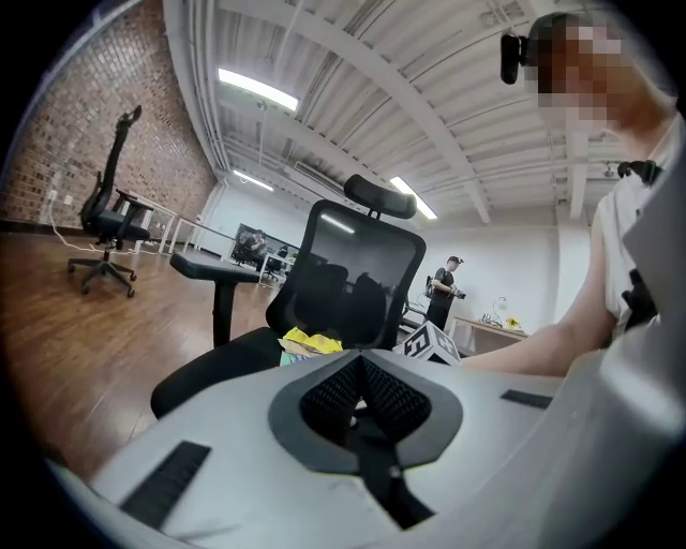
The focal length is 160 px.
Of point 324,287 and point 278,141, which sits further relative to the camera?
point 278,141

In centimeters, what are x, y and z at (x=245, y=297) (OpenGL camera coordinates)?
(-160.1, -37.4, -208.2)

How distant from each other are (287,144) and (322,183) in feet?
3.786

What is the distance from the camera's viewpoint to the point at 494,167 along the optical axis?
1778 millimetres

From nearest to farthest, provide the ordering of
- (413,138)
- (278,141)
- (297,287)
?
(297,287) → (413,138) → (278,141)

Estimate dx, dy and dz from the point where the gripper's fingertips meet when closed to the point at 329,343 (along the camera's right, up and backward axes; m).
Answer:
(-0.100, -0.194, -0.419)

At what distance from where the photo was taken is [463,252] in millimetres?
3038

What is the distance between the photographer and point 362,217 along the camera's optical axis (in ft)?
2.326

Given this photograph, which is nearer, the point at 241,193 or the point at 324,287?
the point at 324,287

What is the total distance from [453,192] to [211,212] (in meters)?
6.001

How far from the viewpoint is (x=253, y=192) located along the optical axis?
3.958 m

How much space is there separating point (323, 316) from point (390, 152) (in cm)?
294.7

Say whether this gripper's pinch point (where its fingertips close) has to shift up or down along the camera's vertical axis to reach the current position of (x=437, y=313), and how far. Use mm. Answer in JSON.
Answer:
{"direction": "down", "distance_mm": 594}

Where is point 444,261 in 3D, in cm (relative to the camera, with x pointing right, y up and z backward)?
(192.2, 23.5, -332.1)

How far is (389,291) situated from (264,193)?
5024 millimetres

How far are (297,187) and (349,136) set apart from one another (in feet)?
7.278

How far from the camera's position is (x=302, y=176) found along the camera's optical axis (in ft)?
10.922

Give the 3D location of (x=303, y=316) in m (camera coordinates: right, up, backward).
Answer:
(-0.189, -0.163, -0.559)

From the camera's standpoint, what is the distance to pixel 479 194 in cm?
222.8

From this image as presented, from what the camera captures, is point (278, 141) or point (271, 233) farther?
point (271, 233)

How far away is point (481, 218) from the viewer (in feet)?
8.884

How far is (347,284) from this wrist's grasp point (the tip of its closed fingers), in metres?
0.495

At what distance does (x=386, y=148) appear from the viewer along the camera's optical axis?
2.333m

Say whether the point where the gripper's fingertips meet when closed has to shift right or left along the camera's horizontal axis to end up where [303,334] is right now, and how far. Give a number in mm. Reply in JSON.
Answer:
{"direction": "left", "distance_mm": 191}

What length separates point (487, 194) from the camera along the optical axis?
237.7 cm

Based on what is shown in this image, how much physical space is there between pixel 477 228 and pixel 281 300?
3.774 metres

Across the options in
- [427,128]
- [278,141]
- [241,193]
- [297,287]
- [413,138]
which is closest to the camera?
[297,287]
